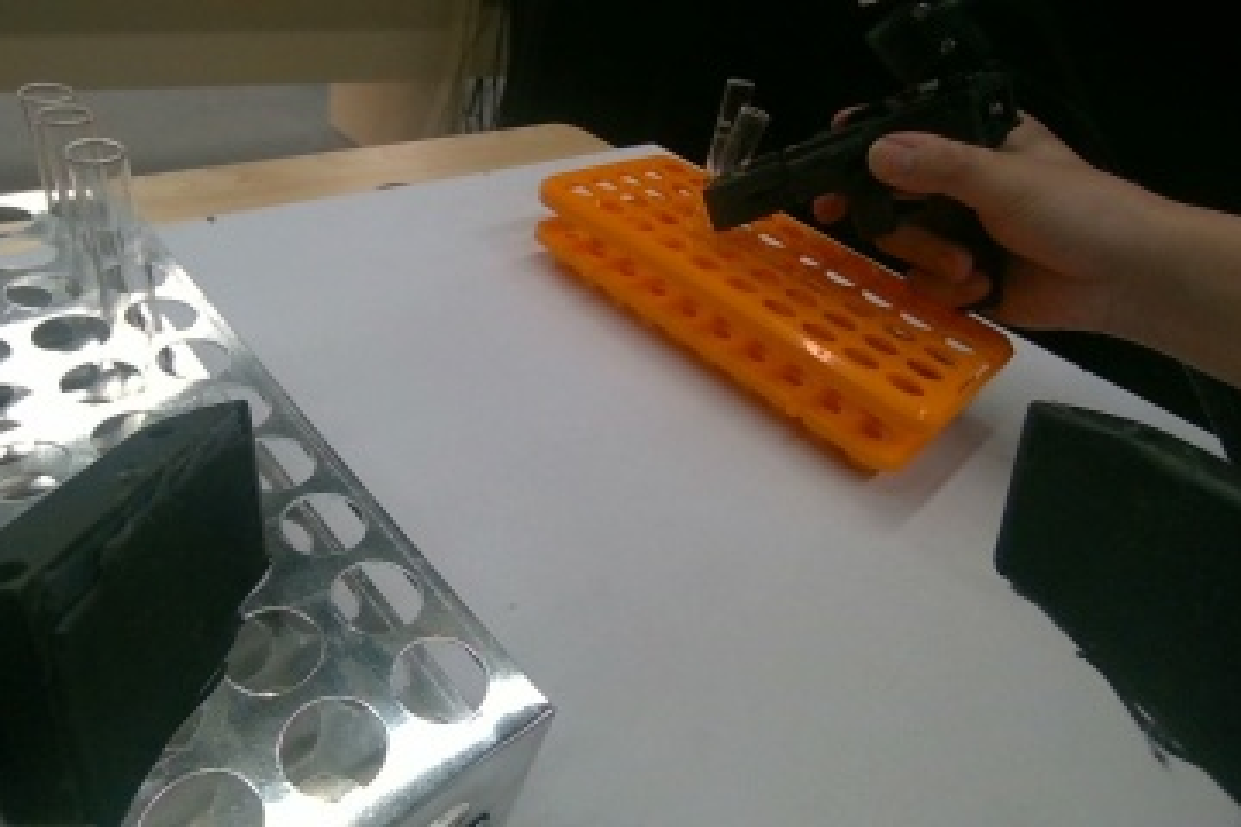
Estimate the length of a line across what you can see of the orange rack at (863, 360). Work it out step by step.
Real size ≈ 24.1 cm
Edges: (543, 184), (955, 413)
Size in pixels = √((955 - 543)² + (413 - 184)²) = 471 px
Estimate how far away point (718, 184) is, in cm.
37.7
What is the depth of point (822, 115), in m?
1.15
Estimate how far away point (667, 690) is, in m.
0.24
